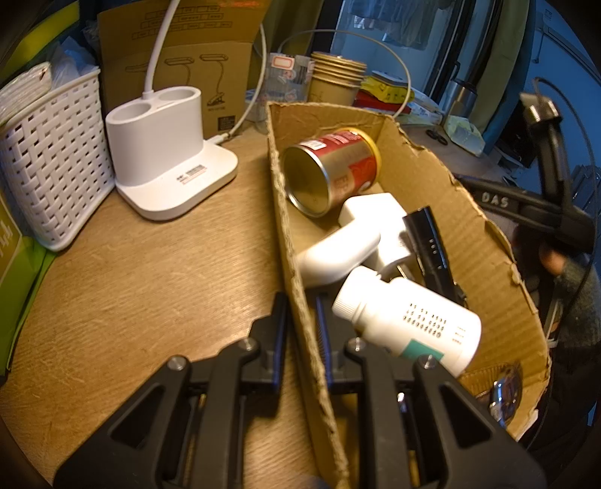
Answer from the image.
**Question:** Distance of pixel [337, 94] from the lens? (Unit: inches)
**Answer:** 9 in.

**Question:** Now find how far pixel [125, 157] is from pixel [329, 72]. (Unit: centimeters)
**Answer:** Around 24 cm.

